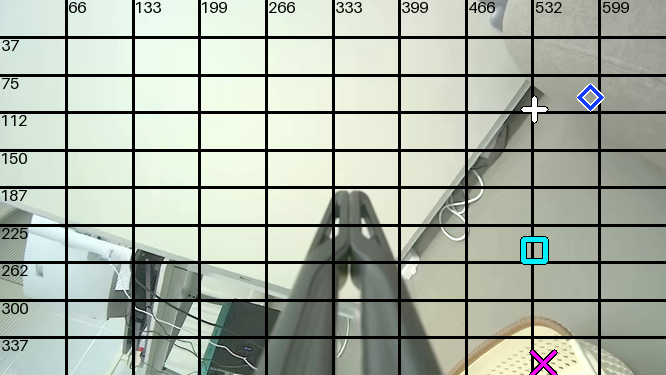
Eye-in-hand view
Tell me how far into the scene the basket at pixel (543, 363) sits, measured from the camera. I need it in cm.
approximately 43.6 cm
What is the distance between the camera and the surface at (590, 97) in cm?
approximately 26.0 cm
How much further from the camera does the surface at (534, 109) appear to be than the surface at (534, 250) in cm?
approximately 13.5 cm
